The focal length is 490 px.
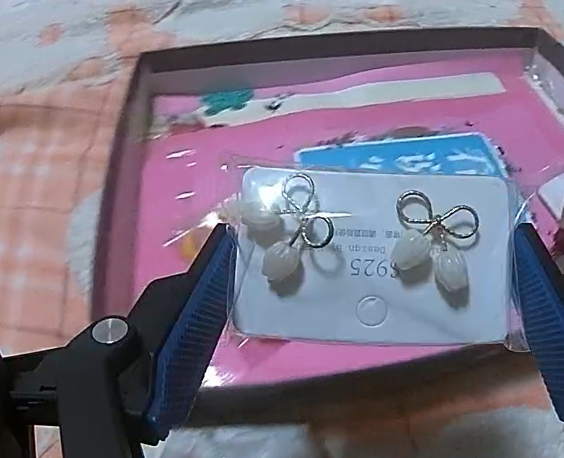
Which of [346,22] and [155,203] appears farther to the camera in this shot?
[346,22]

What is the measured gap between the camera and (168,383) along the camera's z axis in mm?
79

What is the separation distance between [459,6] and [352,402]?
37.8 cm

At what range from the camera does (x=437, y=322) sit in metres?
0.11

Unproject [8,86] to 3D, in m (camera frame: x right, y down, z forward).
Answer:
(-0.230, -0.101, 0.351)

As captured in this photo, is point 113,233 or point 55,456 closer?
point 55,456

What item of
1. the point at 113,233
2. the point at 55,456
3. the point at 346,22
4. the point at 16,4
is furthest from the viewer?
the point at 16,4

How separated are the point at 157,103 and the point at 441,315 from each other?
274 millimetres

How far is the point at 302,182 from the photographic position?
114 millimetres

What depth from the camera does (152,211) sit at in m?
0.27

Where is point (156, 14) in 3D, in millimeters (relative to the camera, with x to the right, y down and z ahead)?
(-118, -185, 404)

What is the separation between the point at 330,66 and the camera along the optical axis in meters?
0.33

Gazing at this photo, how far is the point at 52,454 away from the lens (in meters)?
0.19

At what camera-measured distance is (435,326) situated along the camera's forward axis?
0.349 ft

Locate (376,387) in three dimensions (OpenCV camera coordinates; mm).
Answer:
(36, 67, 195)

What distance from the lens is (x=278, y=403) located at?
19.0 cm

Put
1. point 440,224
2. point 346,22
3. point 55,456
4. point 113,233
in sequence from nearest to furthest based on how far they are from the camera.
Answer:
point 440,224, point 55,456, point 113,233, point 346,22

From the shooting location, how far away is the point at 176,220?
268 mm

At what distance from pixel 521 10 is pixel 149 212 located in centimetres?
39.2

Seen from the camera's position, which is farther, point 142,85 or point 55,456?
point 142,85

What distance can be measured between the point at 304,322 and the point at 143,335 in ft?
0.13

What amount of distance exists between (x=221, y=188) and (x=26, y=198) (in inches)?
4.98

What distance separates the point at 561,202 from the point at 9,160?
349 millimetres
